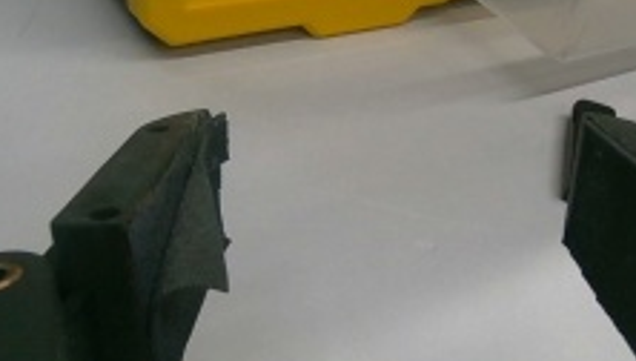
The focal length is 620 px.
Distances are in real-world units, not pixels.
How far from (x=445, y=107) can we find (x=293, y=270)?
112 mm

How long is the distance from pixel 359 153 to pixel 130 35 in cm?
11.4

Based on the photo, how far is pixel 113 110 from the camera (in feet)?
0.751

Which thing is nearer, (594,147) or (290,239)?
(594,147)

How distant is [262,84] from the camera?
0.254m

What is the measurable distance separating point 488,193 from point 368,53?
97 mm

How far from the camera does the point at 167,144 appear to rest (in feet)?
0.325

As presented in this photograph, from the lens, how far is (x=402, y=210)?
8.16 inches

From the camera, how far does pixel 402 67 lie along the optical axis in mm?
279

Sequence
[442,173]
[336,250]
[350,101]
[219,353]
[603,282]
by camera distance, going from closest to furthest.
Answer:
[603,282], [219,353], [336,250], [442,173], [350,101]

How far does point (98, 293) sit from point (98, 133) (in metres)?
0.151

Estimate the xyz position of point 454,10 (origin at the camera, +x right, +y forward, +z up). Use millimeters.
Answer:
(73, 331, 91)

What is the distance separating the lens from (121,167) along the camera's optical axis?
92 mm

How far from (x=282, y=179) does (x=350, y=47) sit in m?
0.100

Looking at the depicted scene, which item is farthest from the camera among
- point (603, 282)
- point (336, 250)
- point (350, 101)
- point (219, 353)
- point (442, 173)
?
point (350, 101)

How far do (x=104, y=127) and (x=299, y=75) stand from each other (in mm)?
82

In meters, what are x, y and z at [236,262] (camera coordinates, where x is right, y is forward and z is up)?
(-0.023, 0.183, -0.024)

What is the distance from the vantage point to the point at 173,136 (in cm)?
10.2

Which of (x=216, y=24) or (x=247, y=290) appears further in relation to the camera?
(x=216, y=24)

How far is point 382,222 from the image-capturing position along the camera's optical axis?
0.202 metres

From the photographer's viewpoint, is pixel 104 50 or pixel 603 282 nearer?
pixel 603 282

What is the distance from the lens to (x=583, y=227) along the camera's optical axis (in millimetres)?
106

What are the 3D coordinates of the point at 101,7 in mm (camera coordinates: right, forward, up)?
(-95, 284, 77)
